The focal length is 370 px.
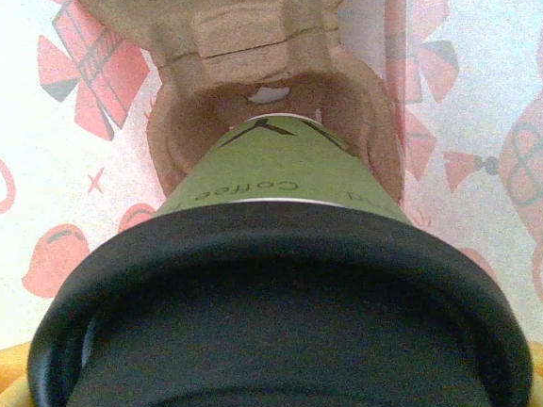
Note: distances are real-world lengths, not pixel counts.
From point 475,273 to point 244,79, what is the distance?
11.6cm

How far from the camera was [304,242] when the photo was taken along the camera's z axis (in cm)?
5.6

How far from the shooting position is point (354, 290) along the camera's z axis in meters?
0.061

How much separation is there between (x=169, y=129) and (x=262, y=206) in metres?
0.112

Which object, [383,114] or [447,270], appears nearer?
[447,270]

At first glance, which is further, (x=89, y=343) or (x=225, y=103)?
(x=225, y=103)

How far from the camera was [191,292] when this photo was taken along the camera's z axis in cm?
6.1

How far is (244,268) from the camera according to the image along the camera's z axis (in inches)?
2.46

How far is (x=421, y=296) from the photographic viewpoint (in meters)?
0.066

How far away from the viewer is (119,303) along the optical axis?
0.066 metres

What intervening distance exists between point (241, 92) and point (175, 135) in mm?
34

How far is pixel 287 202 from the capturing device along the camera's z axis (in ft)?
0.208

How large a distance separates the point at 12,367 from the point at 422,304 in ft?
0.259

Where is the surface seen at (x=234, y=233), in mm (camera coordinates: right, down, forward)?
(-6, 4, 56)

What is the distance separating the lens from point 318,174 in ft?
0.280

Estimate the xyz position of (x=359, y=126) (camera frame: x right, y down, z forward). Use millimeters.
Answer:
(37, -32, 156)

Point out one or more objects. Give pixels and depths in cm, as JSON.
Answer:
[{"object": "brown pulp cup carrier", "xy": [250, 39], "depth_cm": 14.2}, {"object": "takeout coffee", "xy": [287, 166], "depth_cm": 8.9}, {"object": "black lid", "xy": [277, 294], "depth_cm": 5.8}]

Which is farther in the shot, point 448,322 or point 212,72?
point 212,72
